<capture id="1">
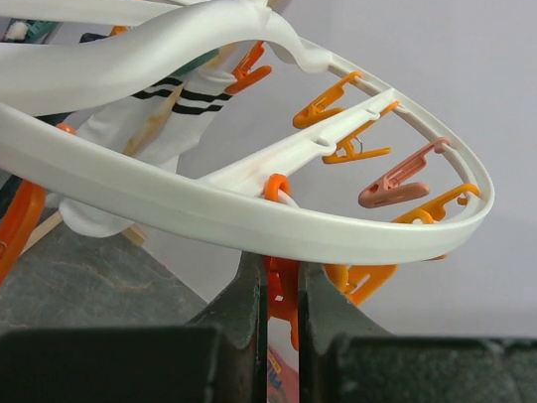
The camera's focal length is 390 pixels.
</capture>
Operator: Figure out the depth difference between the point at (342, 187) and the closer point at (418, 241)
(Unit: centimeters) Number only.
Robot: 53.7
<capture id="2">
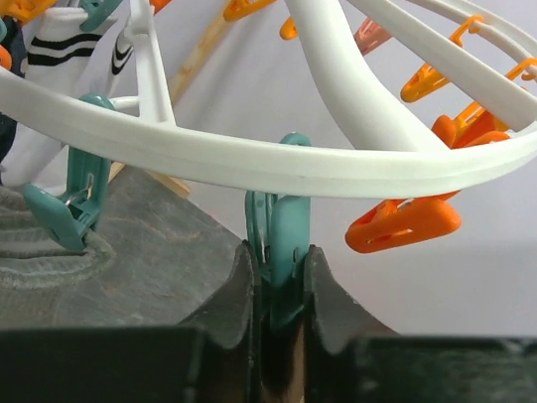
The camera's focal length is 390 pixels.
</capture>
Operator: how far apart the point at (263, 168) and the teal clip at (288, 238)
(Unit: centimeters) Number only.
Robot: 3.7
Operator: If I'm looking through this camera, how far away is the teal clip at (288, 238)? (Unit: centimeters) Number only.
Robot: 12.8
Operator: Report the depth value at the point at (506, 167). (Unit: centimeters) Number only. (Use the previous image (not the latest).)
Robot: 60.6
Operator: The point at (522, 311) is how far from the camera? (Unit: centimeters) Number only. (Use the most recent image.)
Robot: 80.4
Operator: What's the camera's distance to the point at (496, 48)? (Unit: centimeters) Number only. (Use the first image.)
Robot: 53.9
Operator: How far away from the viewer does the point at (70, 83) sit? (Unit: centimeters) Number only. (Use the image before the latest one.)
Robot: 13.9
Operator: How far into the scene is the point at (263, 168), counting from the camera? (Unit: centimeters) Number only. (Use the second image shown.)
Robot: 9.8
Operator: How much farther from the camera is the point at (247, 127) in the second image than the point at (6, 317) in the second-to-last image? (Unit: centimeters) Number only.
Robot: 17.0
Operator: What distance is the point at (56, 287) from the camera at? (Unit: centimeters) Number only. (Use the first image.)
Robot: 60.0
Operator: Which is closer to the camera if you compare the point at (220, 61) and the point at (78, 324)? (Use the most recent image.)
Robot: point at (78, 324)
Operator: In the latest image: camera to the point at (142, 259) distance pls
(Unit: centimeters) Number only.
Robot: 65.7
